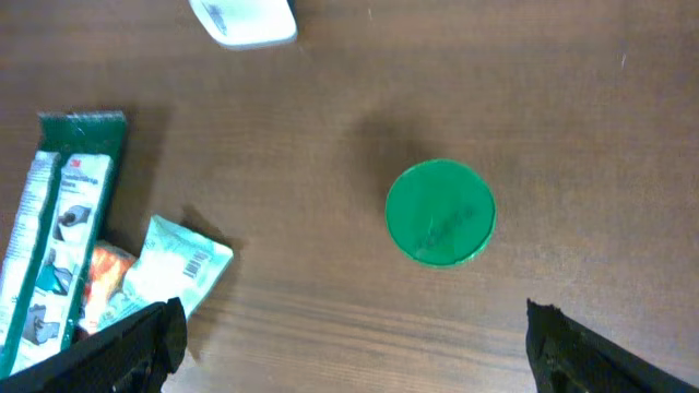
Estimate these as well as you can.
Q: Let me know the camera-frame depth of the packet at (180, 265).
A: 30.8 centimetres
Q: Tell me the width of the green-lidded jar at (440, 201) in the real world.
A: 6.4 centimetres
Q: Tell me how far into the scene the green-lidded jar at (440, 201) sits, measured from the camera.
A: 21.3 centimetres
